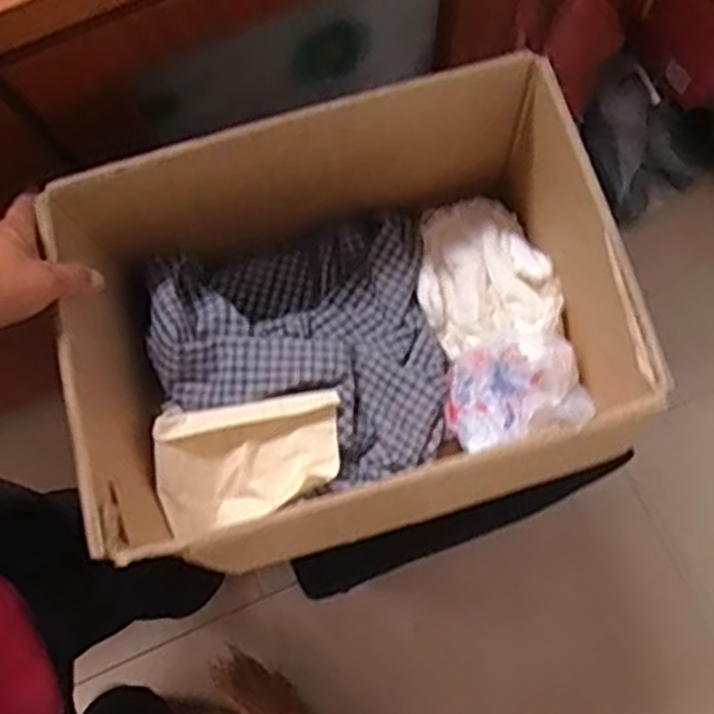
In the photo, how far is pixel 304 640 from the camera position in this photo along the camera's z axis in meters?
1.176

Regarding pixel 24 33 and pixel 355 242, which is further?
pixel 355 242

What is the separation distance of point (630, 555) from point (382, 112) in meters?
0.840

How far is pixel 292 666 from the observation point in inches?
46.12

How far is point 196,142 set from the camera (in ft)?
1.853

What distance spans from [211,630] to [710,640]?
0.735m

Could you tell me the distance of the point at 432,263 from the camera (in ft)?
2.381

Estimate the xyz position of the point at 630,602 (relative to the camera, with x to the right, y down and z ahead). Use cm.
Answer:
(40.6, 36.3, 116.0)

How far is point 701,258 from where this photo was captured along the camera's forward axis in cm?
123.3

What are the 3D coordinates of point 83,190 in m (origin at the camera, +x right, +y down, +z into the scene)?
(-0.194, -0.118, 0.557)

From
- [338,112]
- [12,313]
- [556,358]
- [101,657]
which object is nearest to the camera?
[12,313]

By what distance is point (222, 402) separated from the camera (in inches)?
25.01

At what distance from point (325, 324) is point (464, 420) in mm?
155

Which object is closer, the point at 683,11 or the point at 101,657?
the point at 683,11

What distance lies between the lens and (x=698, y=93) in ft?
3.610

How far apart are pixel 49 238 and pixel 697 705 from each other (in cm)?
109.4

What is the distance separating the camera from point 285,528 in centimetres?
51.8

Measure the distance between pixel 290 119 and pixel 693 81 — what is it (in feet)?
2.511

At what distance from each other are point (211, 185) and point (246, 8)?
0.136 meters

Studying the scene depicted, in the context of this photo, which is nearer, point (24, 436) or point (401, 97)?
point (401, 97)

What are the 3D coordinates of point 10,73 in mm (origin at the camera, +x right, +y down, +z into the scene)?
(-240, -196, 542)

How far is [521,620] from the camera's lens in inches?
45.92

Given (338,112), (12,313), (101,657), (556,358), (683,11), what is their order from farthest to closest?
1. (101,657)
2. (683,11)
3. (556,358)
4. (338,112)
5. (12,313)
